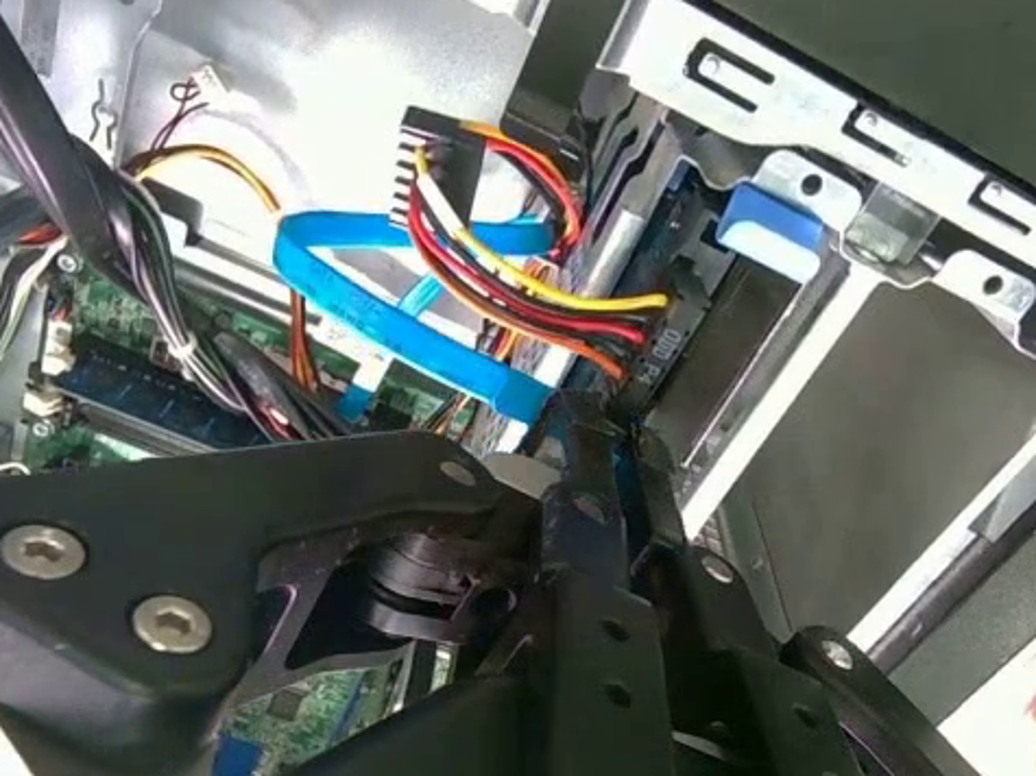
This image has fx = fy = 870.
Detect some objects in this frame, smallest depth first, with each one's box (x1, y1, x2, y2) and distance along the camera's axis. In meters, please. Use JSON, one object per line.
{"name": "black cable bundle", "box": [214, 334, 349, 442], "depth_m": 0.255}
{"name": "green circuit board", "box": [63, 268, 451, 425], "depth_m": 0.302}
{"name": "green circuit board", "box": [24, 421, 148, 473], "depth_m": 0.334}

